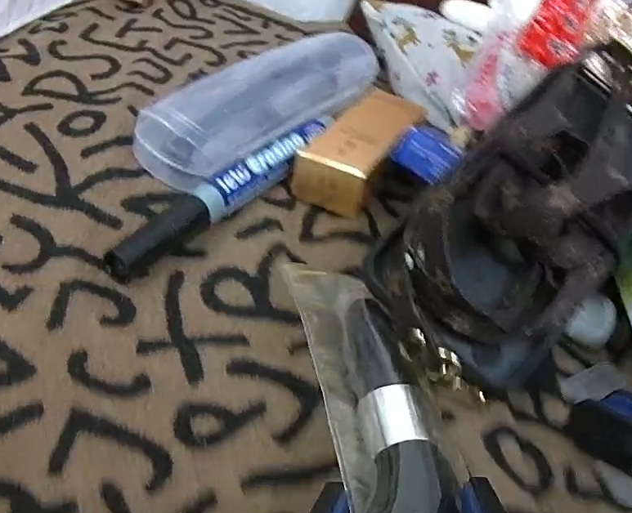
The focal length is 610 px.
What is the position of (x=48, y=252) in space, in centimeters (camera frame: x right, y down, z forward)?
(-9.3, -0.4, 19.9)

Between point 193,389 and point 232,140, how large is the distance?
0.368 feet

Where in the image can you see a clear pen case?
(253, 104)

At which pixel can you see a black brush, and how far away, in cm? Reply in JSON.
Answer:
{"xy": [391, 428], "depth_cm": 14.6}

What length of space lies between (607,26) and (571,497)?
9.13 inches

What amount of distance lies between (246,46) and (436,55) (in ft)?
0.38

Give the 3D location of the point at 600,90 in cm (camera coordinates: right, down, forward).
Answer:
(10.9, -6.9, 21.7)

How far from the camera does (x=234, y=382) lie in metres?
0.19

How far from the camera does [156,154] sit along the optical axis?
9.50 inches

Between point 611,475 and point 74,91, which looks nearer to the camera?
point 611,475

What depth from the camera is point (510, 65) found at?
0.27 meters

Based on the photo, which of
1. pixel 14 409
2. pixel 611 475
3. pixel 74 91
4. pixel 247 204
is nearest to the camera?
pixel 14 409

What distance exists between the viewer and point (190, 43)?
1.130ft

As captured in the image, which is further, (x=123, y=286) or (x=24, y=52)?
(x=24, y=52)

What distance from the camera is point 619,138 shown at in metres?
0.21

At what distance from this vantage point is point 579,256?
20.8cm

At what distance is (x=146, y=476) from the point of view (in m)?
0.15

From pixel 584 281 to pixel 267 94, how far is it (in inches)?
6.15

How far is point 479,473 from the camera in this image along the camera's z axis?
185 millimetres

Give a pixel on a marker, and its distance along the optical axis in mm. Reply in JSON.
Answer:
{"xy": [216, 196], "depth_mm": 230}
